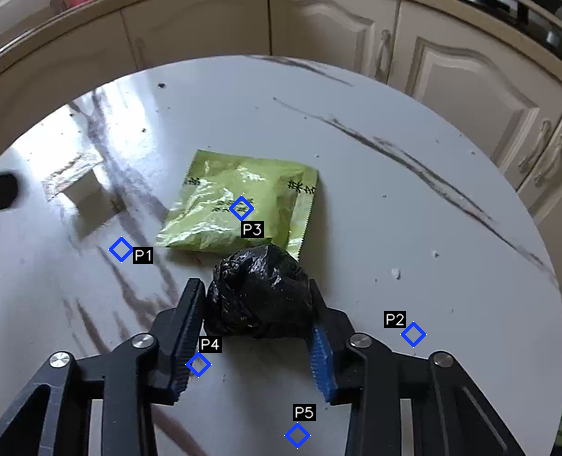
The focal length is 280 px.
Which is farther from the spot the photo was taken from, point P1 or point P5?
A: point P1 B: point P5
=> A: point P1
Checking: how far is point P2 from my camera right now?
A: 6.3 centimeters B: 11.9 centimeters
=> B: 11.9 centimeters
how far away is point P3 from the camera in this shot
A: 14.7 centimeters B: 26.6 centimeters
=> A: 14.7 centimeters
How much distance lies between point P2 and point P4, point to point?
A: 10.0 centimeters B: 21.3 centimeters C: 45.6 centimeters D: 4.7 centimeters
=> A: 10.0 centimeters
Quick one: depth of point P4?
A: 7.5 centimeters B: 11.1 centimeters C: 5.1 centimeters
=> B: 11.1 centimeters
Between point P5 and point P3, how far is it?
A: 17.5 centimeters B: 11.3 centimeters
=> B: 11.3 centimeters
